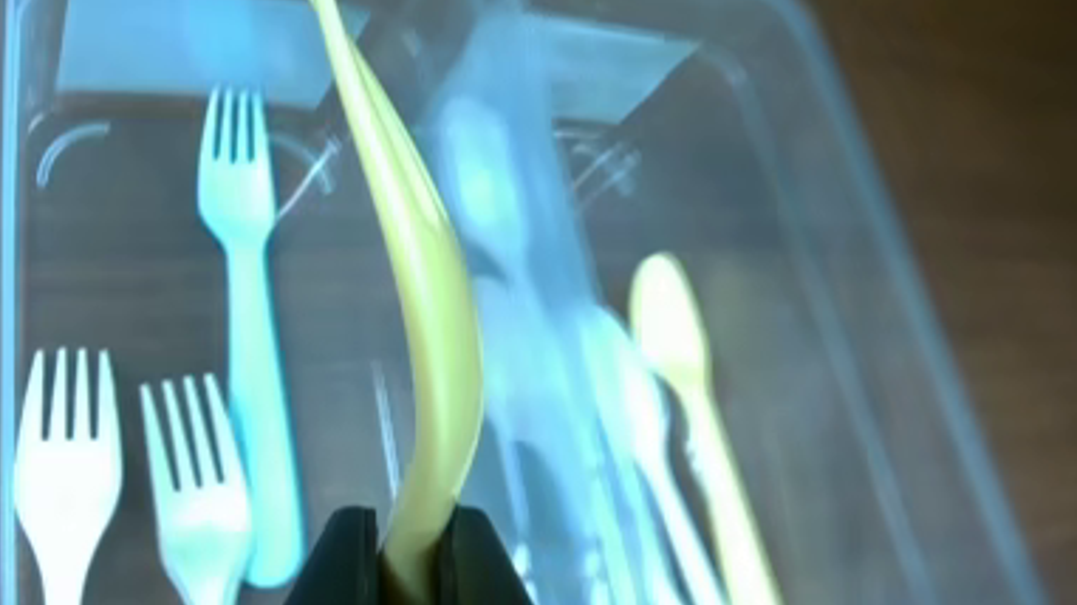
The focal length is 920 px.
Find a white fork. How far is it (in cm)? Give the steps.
Position in the image: (204, 510)
Edges: (163, 550), (249, 538)
Size in pixels = √((249 − 163)² + (550 − 538)²) = 87 px
True size ≈ 2.4 cm
Distance from the camera = focal length × true size ÷ size in pixels = 920 × 2.4 ÷ 87 = 25.4 cm
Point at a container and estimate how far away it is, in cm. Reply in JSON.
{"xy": [614, 86], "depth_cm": 36.2}
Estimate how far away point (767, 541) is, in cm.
34.8
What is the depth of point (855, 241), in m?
0.31
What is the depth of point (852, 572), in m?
0.36
